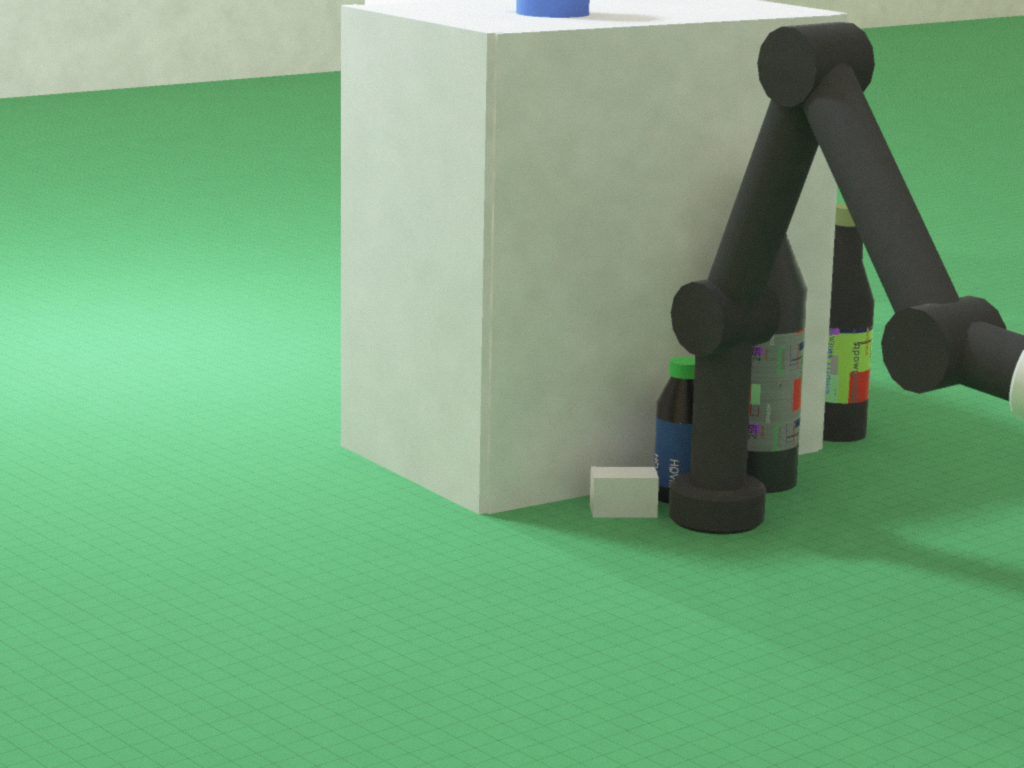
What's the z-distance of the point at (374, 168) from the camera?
Roughly 2.10 m
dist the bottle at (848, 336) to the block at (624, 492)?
Roughly 0.35 m
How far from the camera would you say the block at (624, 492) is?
Roughly 2.02 m
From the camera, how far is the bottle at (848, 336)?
Roughly 2.24 m
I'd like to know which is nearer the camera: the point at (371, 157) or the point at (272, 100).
The point at (371, 157)
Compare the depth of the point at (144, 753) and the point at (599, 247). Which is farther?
The point at (599, 247)
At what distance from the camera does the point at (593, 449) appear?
Roughly 2.08 m
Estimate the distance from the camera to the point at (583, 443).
Roughly 2.07 m
